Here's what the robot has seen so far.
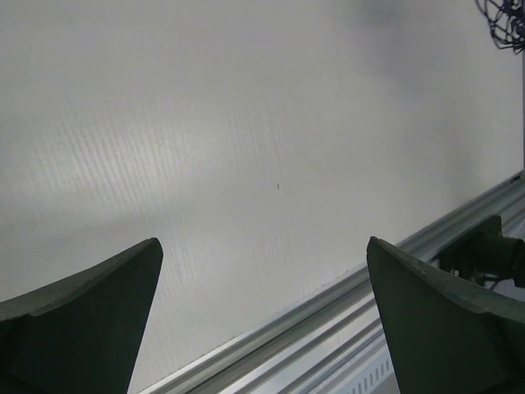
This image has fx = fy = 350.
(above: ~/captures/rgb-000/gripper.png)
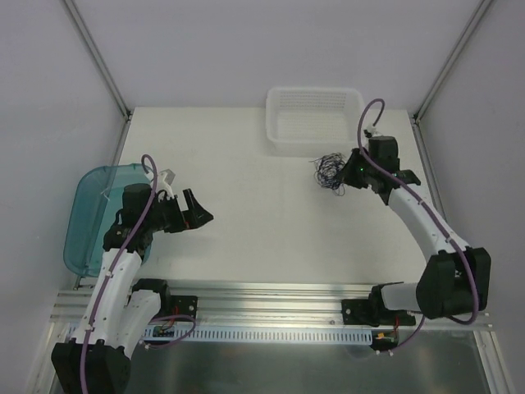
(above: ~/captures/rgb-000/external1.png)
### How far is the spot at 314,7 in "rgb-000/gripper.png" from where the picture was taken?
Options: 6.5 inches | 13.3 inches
13.3 inches

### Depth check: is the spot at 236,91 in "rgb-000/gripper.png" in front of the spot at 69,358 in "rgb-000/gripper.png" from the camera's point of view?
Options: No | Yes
No

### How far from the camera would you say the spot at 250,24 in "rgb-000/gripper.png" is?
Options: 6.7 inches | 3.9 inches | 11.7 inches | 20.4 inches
11.7 inches

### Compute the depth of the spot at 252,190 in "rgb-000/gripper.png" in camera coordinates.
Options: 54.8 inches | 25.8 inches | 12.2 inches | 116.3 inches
12.2 inches

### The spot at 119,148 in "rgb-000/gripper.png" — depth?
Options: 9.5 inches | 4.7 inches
9.5 inches

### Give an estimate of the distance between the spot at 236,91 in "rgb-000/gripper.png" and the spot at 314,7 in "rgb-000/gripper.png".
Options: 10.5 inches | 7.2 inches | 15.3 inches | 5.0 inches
5.0 inches

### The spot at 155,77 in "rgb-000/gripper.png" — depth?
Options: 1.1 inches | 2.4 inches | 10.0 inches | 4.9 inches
10.0 inches

